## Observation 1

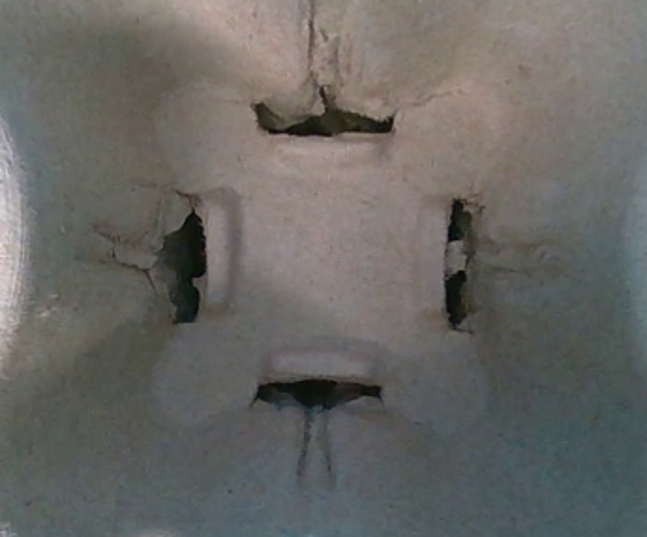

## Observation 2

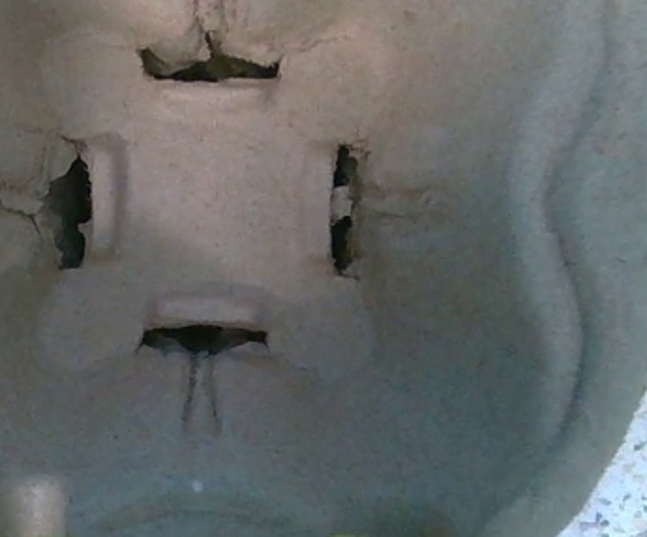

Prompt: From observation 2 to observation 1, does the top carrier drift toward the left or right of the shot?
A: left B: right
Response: B

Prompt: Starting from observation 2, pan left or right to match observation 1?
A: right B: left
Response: B

